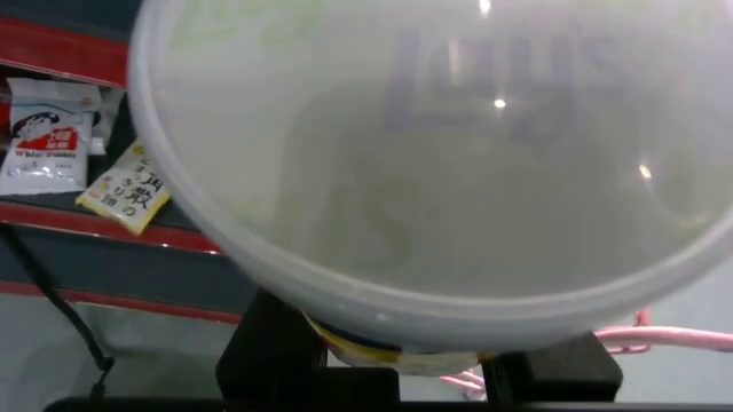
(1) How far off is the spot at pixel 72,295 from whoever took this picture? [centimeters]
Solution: about 96.3 centimeters
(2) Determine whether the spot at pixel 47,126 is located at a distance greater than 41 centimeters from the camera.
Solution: yes
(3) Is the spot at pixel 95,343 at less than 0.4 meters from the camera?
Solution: no
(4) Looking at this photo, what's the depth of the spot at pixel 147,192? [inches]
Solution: about 26.5 inches
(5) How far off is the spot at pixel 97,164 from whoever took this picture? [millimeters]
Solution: about 697 millimeters
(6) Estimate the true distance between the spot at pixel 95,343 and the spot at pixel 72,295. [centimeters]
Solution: about 14.1 centimeters
